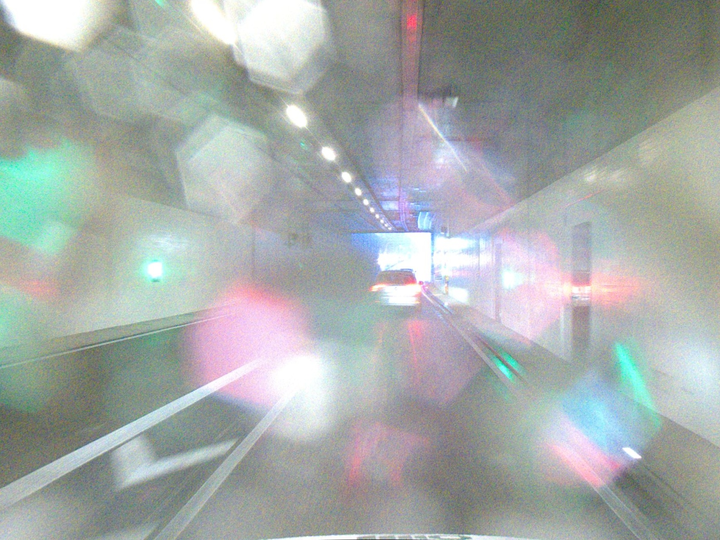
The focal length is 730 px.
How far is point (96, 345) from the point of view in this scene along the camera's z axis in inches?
531

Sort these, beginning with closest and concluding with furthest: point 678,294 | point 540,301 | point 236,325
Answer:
1. point 678,294
2. point 540,301
3. point 236,325

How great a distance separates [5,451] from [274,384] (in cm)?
393

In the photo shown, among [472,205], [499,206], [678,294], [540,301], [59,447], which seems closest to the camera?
[59,447]

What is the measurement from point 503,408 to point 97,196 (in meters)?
11.4

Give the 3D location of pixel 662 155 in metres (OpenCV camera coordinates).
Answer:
(3.28, -1.19, 7.79)

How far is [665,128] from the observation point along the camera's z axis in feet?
25.1

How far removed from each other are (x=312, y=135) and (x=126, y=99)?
5.10m

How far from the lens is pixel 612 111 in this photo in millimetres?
9693

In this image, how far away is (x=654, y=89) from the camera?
315 inches

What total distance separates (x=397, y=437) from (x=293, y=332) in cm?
1100

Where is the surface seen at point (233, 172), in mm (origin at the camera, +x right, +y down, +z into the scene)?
(-4798, -3527, 27634)

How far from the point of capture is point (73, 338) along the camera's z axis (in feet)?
47.3

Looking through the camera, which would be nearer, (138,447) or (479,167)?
(138,447)

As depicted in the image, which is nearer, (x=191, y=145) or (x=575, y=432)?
(x=575, y=432)

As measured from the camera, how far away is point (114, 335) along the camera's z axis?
15428 millimetres

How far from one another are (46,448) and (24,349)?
727cm

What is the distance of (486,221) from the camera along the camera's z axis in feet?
80.6

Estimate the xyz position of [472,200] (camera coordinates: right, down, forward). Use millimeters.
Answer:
(4456, -2633, 28753)

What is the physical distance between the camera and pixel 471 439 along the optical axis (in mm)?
6532

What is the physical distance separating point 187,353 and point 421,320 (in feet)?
32.9

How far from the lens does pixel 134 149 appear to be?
18.2 metres

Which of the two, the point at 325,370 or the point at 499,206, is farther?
the point at 499,206
